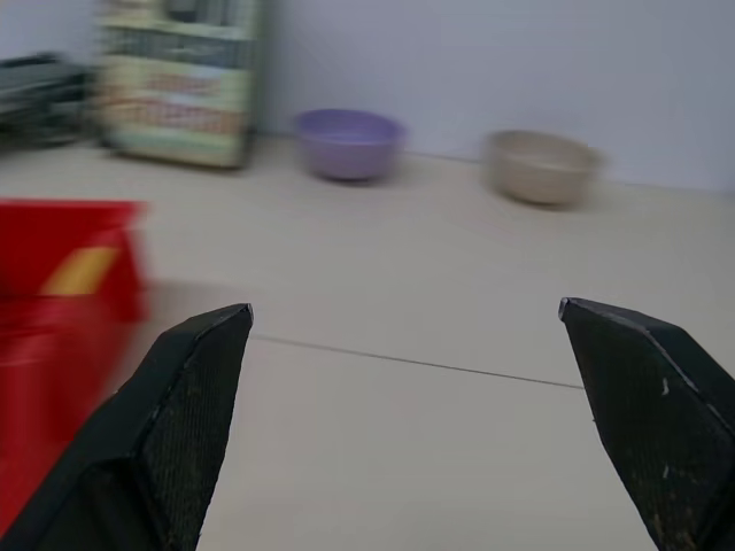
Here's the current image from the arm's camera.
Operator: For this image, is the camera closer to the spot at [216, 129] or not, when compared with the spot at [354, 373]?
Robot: no
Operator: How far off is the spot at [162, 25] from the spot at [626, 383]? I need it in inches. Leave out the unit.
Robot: 22.4
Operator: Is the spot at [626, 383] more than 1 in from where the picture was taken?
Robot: yes
